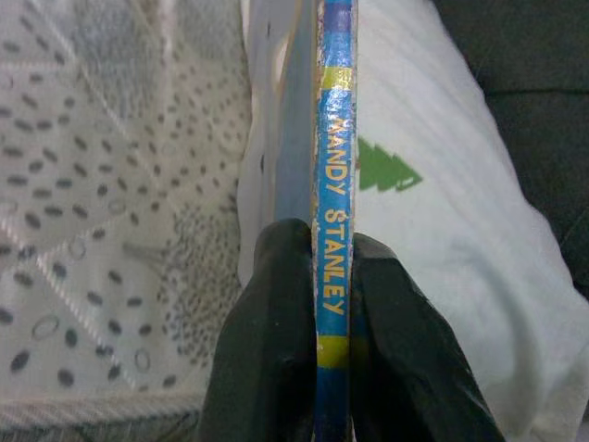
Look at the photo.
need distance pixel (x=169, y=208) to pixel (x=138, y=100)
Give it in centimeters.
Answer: 8.8 cm
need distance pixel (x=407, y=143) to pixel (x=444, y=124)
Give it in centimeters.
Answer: 4.5 cm
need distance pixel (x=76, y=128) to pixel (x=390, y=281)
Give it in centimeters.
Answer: 22.8 cm
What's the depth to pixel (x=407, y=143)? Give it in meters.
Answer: 0.267 m
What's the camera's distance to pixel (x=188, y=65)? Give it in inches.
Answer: 13.5 in
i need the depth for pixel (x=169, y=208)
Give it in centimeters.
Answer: 25.8 cm
